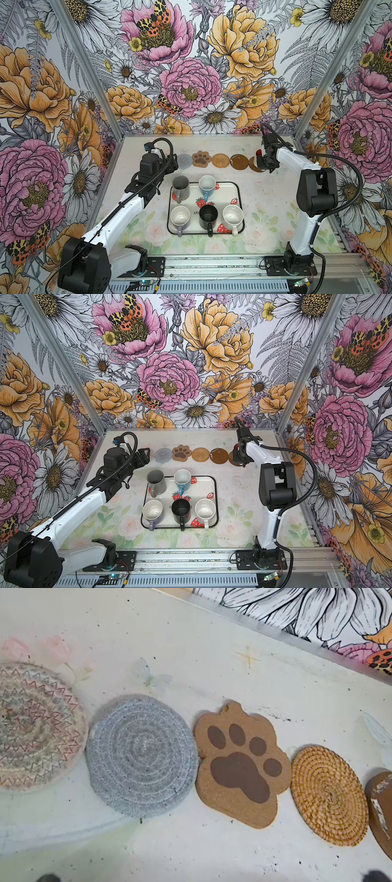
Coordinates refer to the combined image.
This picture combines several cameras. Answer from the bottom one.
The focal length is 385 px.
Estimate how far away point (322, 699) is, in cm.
52.7
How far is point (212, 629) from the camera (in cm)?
49.4
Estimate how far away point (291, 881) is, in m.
0.36
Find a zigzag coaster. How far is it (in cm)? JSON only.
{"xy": [15, 727], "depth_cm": 30.9}
